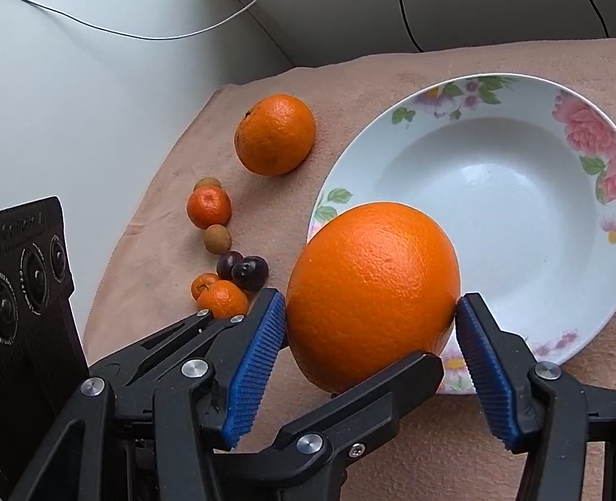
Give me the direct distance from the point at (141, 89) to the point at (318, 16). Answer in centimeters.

About 28 centimeters.

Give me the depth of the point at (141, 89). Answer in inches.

About 17 inches.

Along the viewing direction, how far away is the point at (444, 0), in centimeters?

About 32 centimeters.

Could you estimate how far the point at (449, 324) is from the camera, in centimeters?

About 12 centimeters.

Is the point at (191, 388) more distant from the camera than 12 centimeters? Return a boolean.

False

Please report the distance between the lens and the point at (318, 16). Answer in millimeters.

About 451 millimeters.

